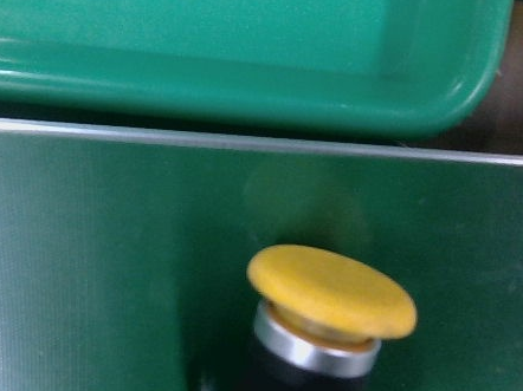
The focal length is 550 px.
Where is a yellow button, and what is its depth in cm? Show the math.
Location: (323, 294)
Opposite edges: (247, 269), (413, 327)
Apparent size = sqrt((413 - 247)**2 + (327 - 269)**2) = 176 px
True size ~ 4.0 cm
Distance = focal length * true size / apparent size = 550 * 4.0 / 176 = 12.5 cm
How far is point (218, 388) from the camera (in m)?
0.153
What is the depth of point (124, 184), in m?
0.139
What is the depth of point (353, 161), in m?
0.137
